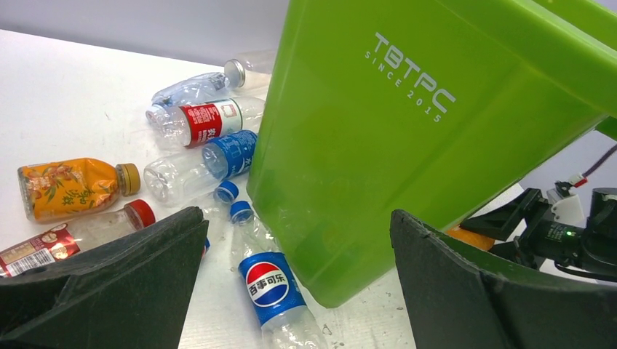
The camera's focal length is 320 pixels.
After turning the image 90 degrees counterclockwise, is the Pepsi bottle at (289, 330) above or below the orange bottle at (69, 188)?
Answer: Above.
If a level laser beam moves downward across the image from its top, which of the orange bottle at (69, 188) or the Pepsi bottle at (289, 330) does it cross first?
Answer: The orange bottle.
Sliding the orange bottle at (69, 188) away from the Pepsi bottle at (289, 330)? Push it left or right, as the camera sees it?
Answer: Left.
